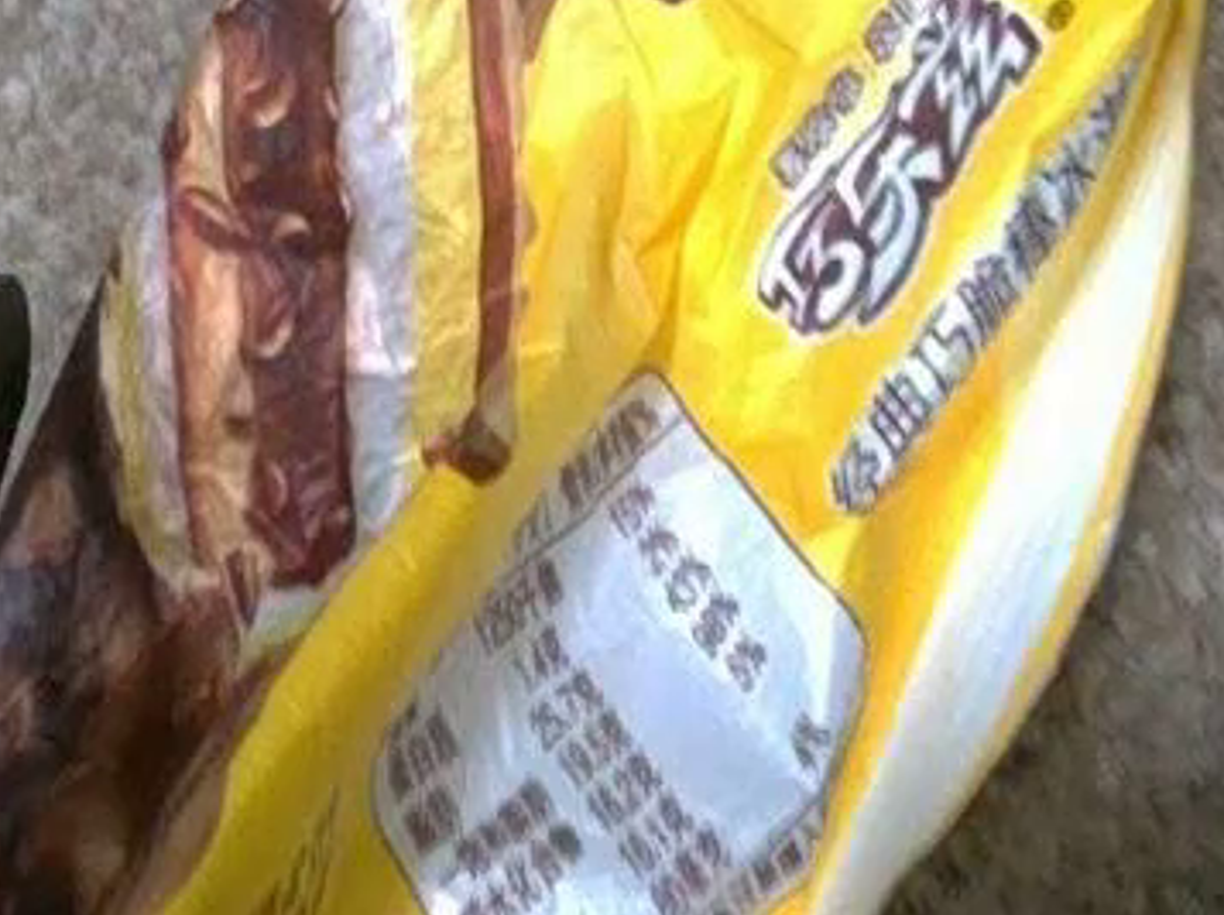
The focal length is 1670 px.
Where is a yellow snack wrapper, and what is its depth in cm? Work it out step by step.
Position in the image: (687, 193)
Edge pixels: (164, 180), (1098, 575)
Apparent size = sqrt((1098 - 164)^2 + (575 - 180)^2) = 1014 px
Physical size: about 7.2 cm
Depth = focal length * physical size / apparent size = 1670 * 7.2 / 1014 = 11.9 cm
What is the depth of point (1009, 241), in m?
0.122
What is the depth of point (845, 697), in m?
0.119
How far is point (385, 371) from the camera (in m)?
0.119
